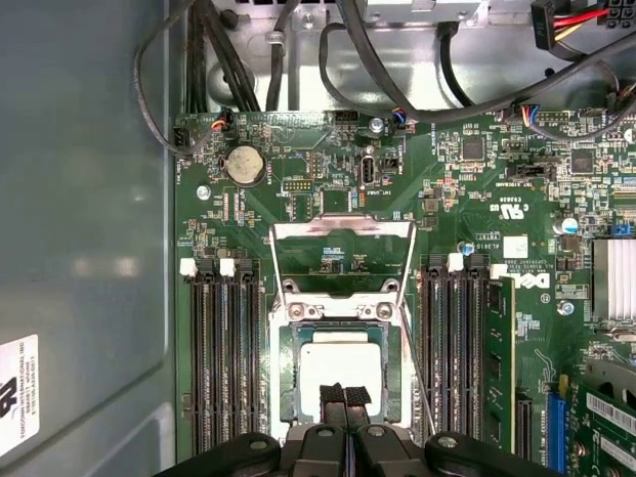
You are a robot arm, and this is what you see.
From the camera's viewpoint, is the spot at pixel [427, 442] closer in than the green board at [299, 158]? Yes
